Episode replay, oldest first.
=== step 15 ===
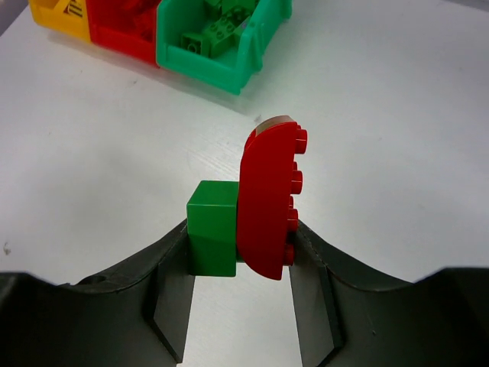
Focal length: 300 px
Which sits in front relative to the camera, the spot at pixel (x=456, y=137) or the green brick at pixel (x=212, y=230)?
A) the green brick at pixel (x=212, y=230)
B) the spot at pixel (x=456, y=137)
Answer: A) the green brick at pixel (x=212, y=230)
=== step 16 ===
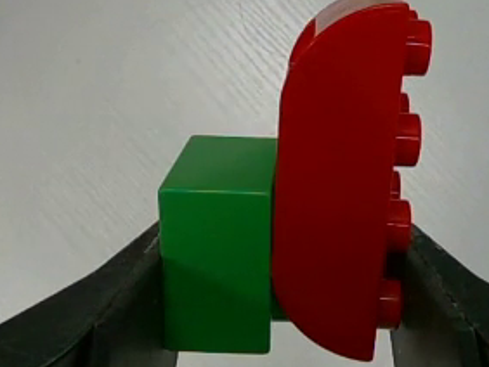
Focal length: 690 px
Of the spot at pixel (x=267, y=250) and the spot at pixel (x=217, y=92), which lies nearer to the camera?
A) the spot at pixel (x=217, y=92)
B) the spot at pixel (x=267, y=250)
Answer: B) the spot at pixel (x=267, y=250)
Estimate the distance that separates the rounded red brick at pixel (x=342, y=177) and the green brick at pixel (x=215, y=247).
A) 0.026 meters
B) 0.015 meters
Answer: A) 0.026 meters
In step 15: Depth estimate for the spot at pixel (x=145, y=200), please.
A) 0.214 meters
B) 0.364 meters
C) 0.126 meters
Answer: B) 0.364 meters
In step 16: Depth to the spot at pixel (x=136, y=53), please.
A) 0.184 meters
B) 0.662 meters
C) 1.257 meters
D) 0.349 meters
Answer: D) 0.349 meters
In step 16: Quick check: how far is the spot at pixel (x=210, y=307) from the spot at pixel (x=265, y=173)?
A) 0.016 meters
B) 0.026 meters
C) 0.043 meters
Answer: B) 0.026 meters
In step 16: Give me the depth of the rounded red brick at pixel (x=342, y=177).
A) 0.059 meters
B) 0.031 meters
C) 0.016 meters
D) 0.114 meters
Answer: D) 0.114 meters
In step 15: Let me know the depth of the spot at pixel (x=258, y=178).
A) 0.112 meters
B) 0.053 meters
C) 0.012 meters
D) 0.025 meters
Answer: A) 0.112 meters
